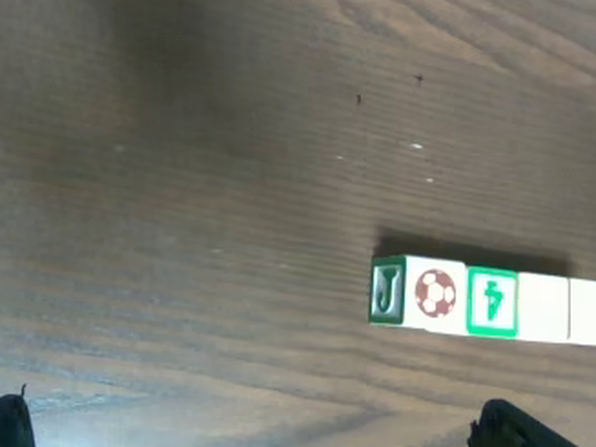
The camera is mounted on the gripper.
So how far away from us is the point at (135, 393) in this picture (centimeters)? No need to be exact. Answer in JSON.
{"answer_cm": 23}
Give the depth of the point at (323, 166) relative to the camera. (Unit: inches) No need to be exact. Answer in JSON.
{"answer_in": 11}
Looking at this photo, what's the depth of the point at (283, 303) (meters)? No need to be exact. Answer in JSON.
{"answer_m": 0.26}
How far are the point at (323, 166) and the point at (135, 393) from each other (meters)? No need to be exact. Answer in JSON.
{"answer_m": 0.13}
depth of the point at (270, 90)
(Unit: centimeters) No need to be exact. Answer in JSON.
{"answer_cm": 27}
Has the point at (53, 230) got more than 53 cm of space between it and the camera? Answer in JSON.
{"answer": false}
